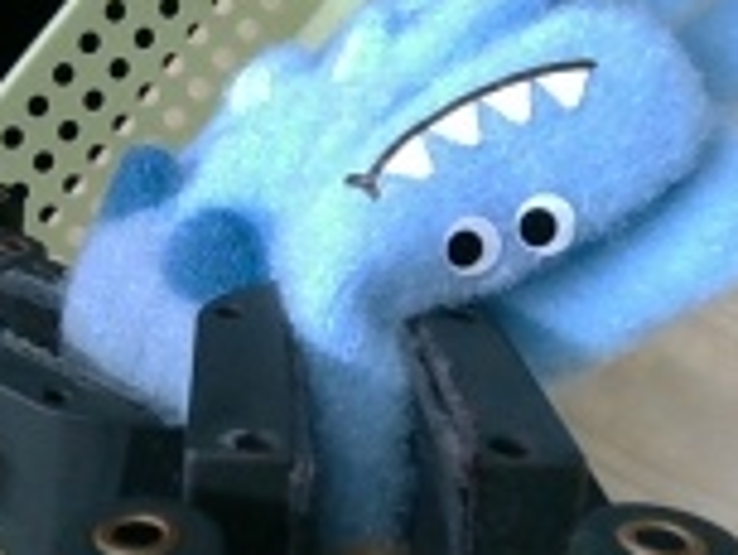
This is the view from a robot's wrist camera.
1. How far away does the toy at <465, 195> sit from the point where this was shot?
9.0 cm.
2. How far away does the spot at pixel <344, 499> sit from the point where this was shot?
8.3 cm.
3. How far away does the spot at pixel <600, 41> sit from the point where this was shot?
9.1 cm.
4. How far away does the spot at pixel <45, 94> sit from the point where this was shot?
37.4 cm.
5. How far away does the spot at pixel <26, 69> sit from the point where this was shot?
36.7 cm.
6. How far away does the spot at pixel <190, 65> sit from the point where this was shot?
40.5 cm.
